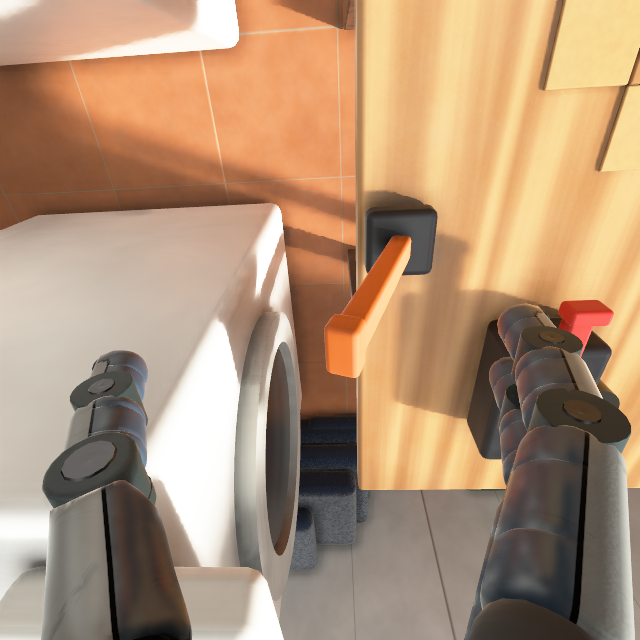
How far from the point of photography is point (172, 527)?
29.7 cm

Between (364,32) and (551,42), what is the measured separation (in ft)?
0.363

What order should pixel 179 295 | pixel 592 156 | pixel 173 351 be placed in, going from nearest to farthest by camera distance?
pixel 592 156 < pixel 173 351 < pixel 179 295

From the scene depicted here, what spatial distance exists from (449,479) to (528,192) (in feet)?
1.097

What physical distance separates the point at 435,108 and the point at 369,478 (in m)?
0.388

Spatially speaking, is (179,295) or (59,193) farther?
(59,193)

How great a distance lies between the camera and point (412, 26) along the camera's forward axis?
210 mm

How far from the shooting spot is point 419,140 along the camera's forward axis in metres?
0.242

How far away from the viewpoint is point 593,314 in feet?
0.766

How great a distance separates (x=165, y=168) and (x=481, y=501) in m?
1.626

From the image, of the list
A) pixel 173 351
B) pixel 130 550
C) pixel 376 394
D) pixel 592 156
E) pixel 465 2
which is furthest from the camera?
pixel 173 351

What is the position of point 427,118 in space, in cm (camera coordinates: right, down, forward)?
(7.0, -13.2, 23.5)

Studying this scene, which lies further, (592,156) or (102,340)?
(102,340)

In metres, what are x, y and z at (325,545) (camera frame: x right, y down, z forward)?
(0.021, 0.844, 1.344)

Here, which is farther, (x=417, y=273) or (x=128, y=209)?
(x=128, y=209)

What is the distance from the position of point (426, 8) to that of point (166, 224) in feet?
2.414

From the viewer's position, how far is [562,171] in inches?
9.81

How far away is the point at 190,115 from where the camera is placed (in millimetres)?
852

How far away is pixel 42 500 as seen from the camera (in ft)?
0.817

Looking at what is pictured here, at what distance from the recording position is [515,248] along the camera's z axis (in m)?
0.279

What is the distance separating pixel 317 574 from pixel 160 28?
5.030 feet

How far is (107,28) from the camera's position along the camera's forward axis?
0.508m

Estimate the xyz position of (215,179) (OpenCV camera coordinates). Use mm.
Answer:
(-270, -363, 927)
